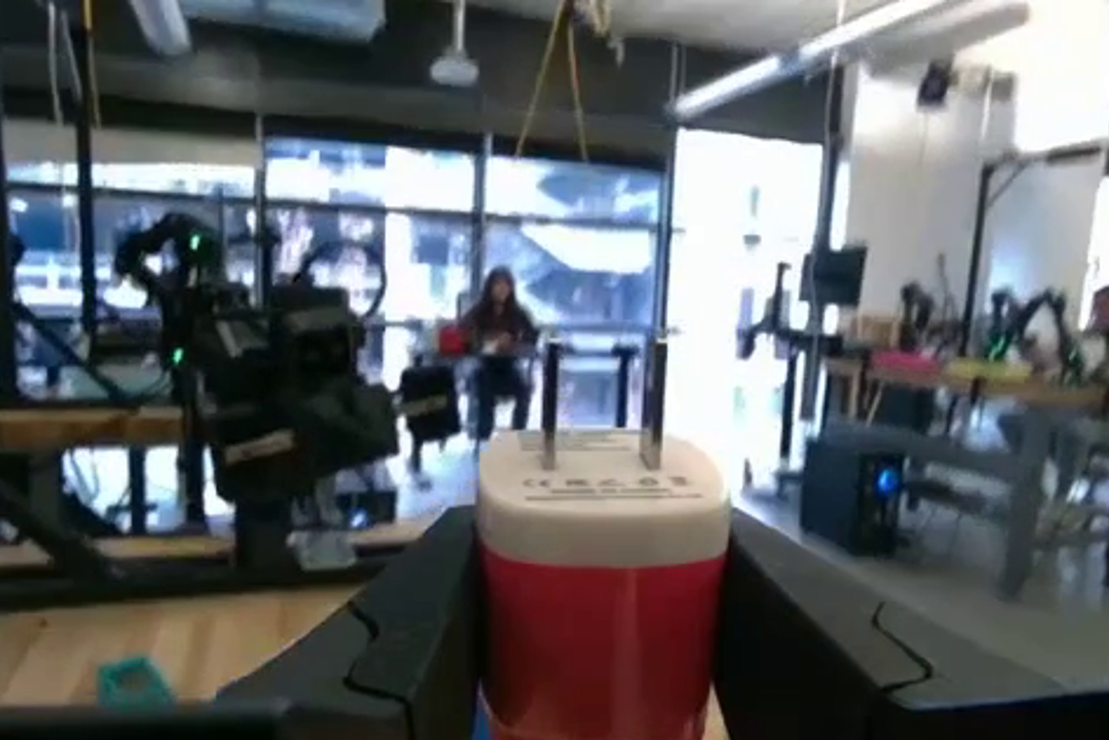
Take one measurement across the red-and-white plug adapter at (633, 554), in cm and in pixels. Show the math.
Physical size ≈ 2.9 cm
Opposite edges: (481, 561), (725, 551)
Size in pixels = √((725 - 481)² + (561 - 551)²) = 244 px
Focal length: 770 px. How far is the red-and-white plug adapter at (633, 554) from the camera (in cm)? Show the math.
Depth = focal length × physical size / size in pixels = 770 × 2.9 / 244 = 9.2 cm
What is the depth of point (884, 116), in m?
4.460
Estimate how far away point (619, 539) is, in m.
0.087
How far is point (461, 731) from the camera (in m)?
0.085
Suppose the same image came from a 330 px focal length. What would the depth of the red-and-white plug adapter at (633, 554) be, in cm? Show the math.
Depth = focal length × physical size / size in pixels = 330 × 2.9 / 244 = 3.9 cm
